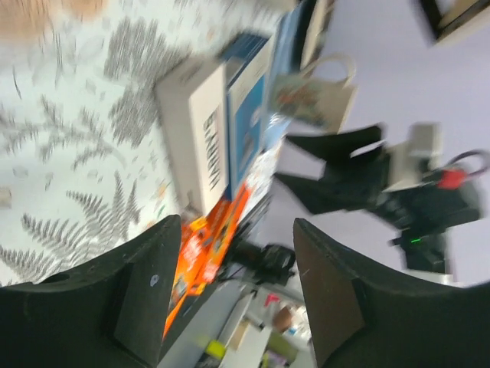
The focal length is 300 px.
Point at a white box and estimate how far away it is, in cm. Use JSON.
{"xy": [191, 95], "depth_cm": 22.7}
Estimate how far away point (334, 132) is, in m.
0.513
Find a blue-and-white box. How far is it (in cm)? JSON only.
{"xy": [247, 57], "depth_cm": 30.6}
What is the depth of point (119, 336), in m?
0.074
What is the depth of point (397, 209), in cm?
38.8
